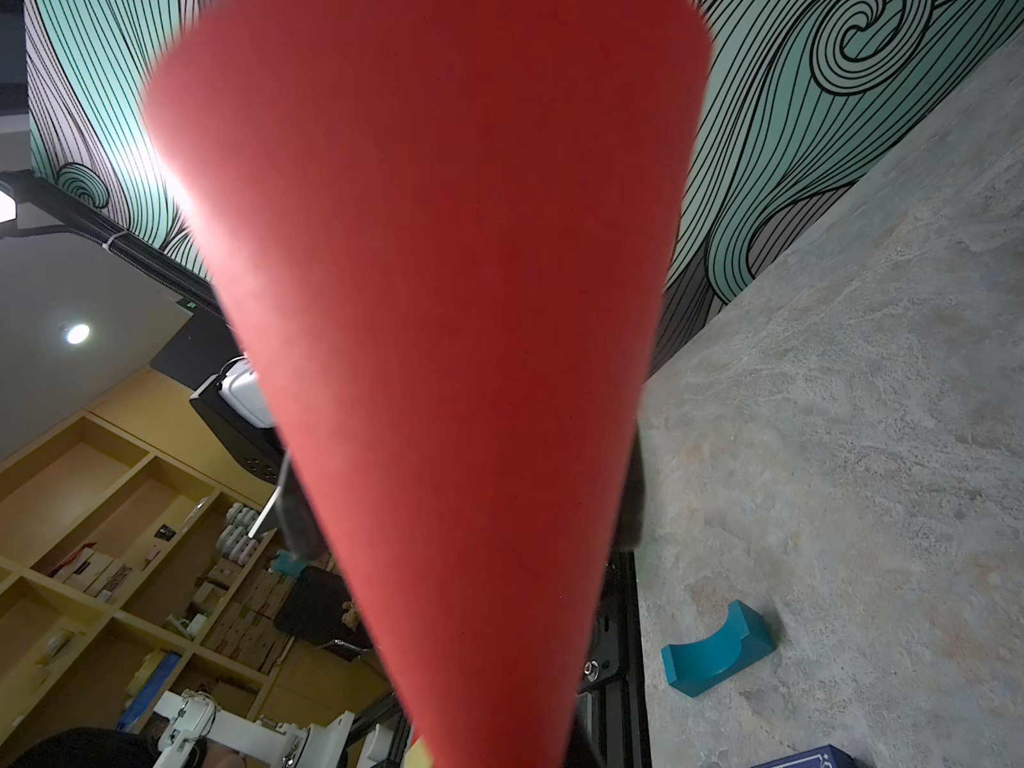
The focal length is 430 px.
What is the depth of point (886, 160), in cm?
44.2
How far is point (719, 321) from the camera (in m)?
0.55
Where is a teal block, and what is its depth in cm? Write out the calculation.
Pixel: (703, 662)
Edges: (666, 677), (763, 620)
Size in the image = sqrt((763 - 666)^2 + (677 - 620)^2) = 113 px
Physical size: about 8.0 cm
Distance from the camera = focal length * physical size / size in the image = 430 * 8.0 / 113 = 30.4 cm
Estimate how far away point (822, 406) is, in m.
0.36
